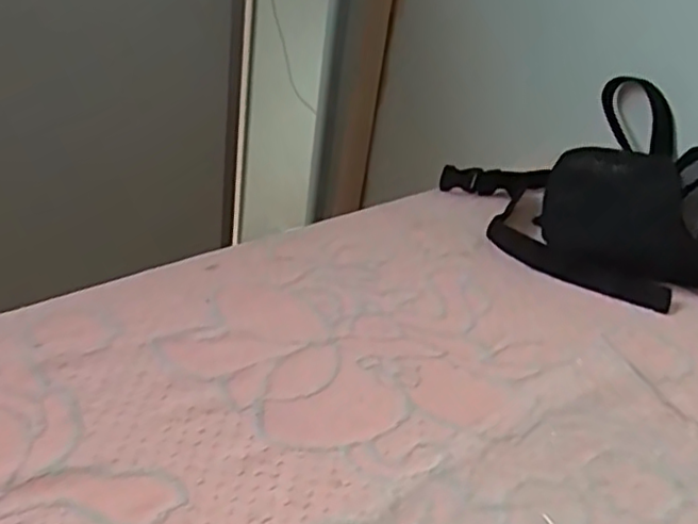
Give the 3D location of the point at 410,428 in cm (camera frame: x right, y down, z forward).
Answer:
(3.8, 10.4, 44.5)

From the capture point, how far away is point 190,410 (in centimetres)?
43.3

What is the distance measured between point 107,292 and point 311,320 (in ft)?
0.499

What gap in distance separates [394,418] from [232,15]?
0.879 m

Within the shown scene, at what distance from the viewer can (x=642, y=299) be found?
0.610 metres

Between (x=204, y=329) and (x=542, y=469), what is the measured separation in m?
0.239

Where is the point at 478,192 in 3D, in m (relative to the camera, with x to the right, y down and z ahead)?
(0.134, -0.072, 0.746)

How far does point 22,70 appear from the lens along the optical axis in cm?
94.5

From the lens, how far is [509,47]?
0.980 metres

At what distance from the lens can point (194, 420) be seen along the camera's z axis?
0.427 meters

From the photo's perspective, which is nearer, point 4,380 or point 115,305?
point 4,380

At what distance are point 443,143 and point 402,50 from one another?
15.8 cm

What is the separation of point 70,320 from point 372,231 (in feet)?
0.887

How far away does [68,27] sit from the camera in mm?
956

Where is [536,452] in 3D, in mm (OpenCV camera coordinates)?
(114, 116, 440)

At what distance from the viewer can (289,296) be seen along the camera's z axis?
1.795 ft

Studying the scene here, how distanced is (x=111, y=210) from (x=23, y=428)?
849 mm

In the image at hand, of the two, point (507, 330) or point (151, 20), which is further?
point (151, 20)

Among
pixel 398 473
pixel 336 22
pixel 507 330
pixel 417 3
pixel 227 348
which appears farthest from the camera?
pixel 336 22

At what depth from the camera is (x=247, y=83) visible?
1351 millimetres

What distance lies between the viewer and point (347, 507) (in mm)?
390

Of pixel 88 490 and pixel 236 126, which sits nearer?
pixel 88 490

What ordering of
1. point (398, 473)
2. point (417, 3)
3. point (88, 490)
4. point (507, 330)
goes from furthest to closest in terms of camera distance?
point (417, 3) > point (507, 330) > point (398, 473) > point (88, 490)
